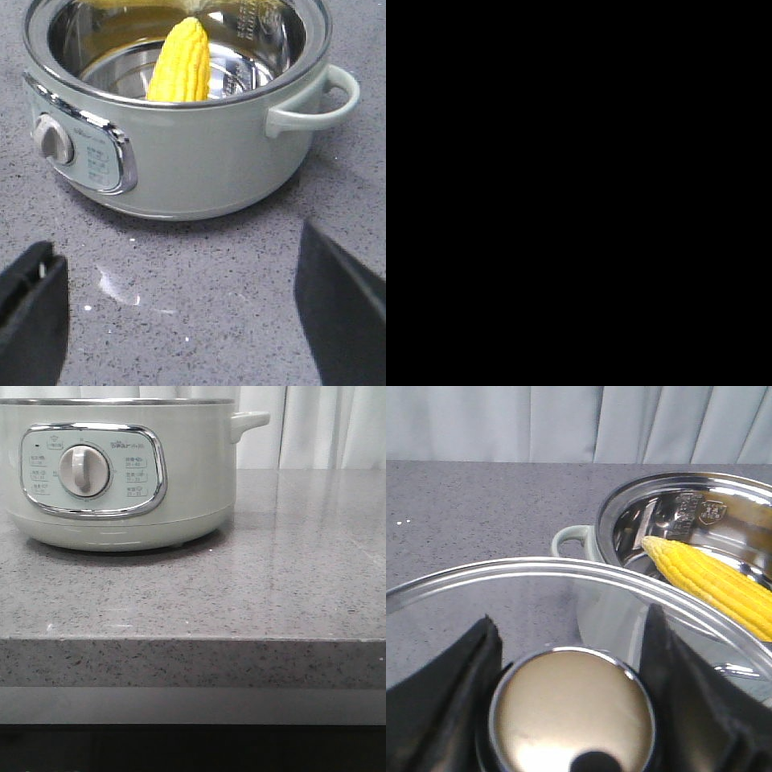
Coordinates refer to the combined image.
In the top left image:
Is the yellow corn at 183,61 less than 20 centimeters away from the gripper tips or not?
No.

